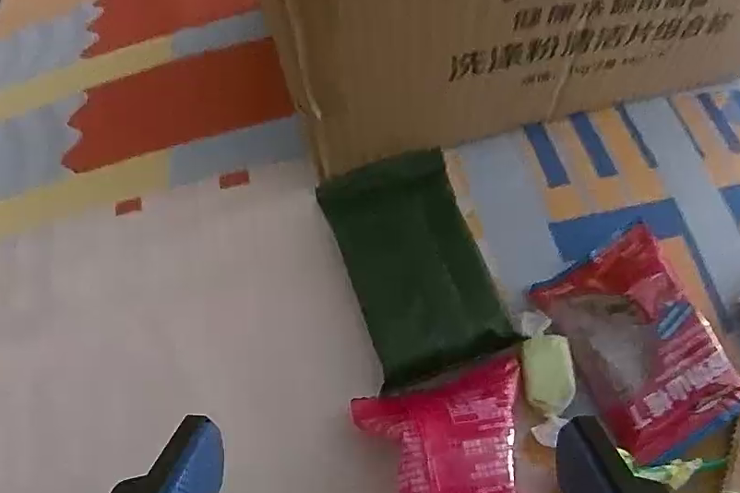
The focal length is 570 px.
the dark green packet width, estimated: 4.8 cm
